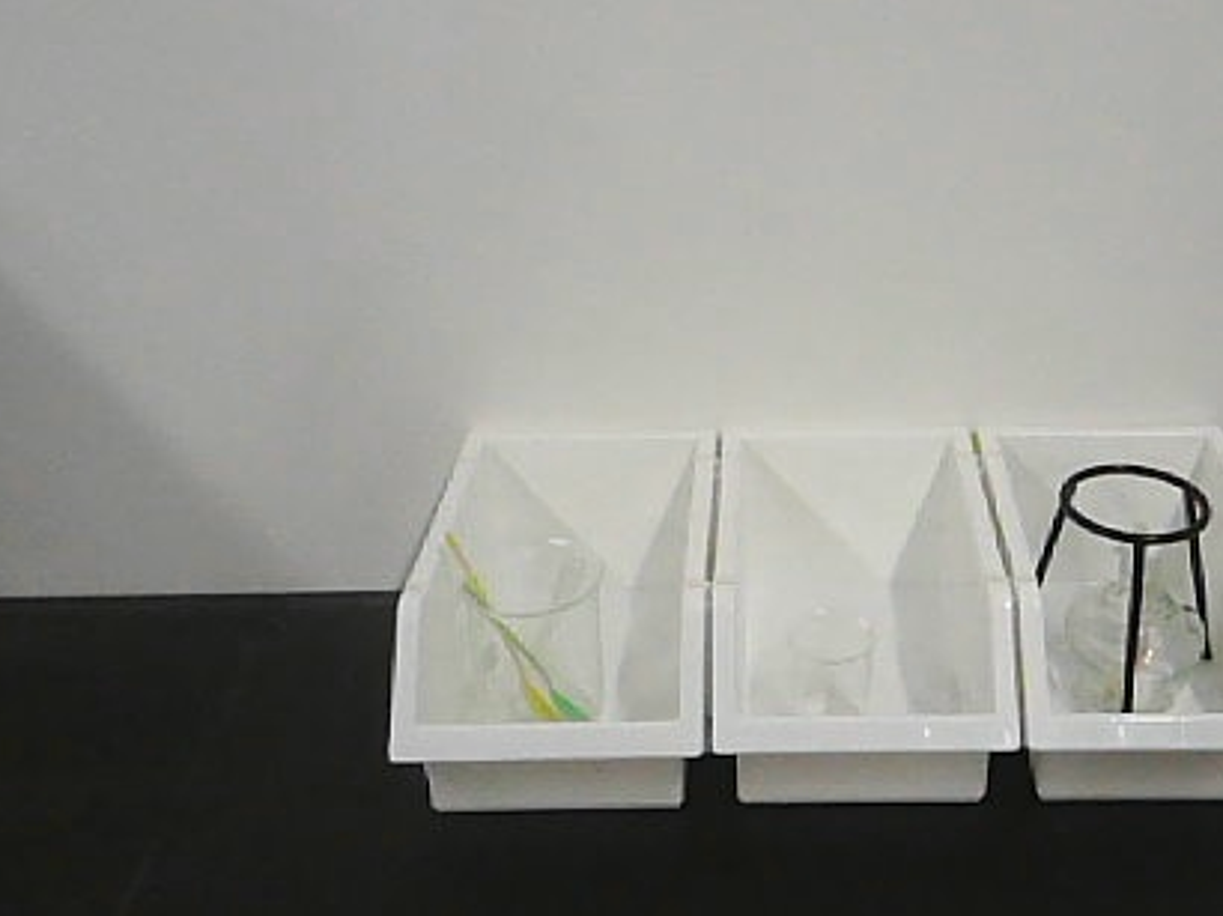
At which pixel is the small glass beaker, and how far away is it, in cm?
(830, 651), 88.0 cm
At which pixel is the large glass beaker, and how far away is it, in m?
(523, 607), 0.927 m
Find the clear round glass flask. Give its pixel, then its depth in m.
(1167, 634), 0.852 m
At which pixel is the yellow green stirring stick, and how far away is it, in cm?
(547, 702), 83.0 cm
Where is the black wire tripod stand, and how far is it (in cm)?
(1066, 511), 92.0 cm
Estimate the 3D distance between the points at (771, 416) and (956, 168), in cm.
19.2
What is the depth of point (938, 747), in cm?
73.4
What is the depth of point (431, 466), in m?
0.915
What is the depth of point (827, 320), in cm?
88.8
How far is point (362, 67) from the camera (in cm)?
81.7
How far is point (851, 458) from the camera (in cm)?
90.9
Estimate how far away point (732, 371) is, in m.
0.902
